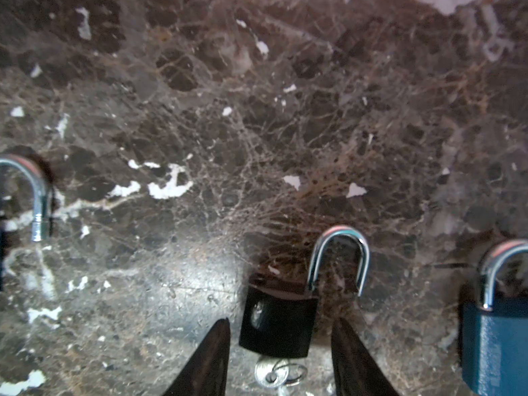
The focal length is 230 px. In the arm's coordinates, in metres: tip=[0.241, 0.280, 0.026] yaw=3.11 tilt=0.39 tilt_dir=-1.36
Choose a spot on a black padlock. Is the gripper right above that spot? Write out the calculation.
Black padlock: pixel (278, 324)
Going straight down, the gripper lands at: (276, 329)
Error right in the picture ≈ 0.001 m
Error up in the picture ≈ 0.002 m
Picture right, in the arm's axes = (cos(yaw), sin(yaw)) = (cos(3.11), sin(3.11)) = (-1.000, 0.032)
Picture up, in the arm's axes = (-sin(yaw), cos(yaw)) = (-0.032, -1.000)
Move = error right × picture right + error up × picture up = 0.001 × (-1.000, 0.032) + 0.002 × (-0.032, -1.000) = (-0.001, -0.002) m
Target = tip + move = (0.241, 0.280) + (-0.001, -0.002) = (0.240, 0.278) m
Length of the move = √((-0.001)² + (-0.002)²) = 0.002 m
Lined up (within 0.02 m)? 0.002 < 0.02, so yes
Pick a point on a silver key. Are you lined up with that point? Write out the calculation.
Silver key: pixel (275, 373)
Going straight down, the gripper lands at: (276, 329)
Error right in the picture ≈ -0.002 m
Error up in the picture ≈ -0.030 m
Picture right, in the arm's axes = (cos(yaw), sin(yaw)) = (cos(3.11), sin(3.11)) = (-1.000, 0.032)
Picture up, in the arm's axes = (-sin(yaw), cos(yaw)) = (-0.032, -1.000)
Move = error right × picture right + error up × picture up = -0.002 × (-1.000, 0.032) + (-0.030) × (-0.032, -1.000) = (0.003, 0.030) m
Target = tip + move = (0.241, 0.280) + (0.003, 0.030) = (0.244, 0.310) m
Length of the move = √(0.003² + 0.030²) = 0.030 m
Lined up (within 0.02 m)? 0.030 ≥ 0.02, so no
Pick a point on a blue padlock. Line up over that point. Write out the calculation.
Blue padlock: pixel (517, 345)
Going straight down, the gripper lands at: (276, 329)
Error right in the picture ≈ 0.096 m
Error up in the picture ≈ -0.003 m
Picture right, in the arm's axes = (cos(yaw), sin(yaw)) = (cos(3.11), sin(3.11)) = (-1.000, 0.032)
Picture up, in the arm's axes = (-sin(yaw), cos(yaw)) = (-0.032, -1.000)
Move = error right × picture right + error up × picture up = 0.096 × (-1.000, 0.032) + (-0.003) × (-0.032, -1.000) = (-0.096, 0.006) m
Target = tip + move = (0.241, 0.280) + (-0.096, 0.006) = (0.145, 0.286) m
Length of the move = √((-0.096)² + 0.006²) = 0.096 m
Lined up before moving (within 0.02 m)? 0.096 ≥ 0.02, so no
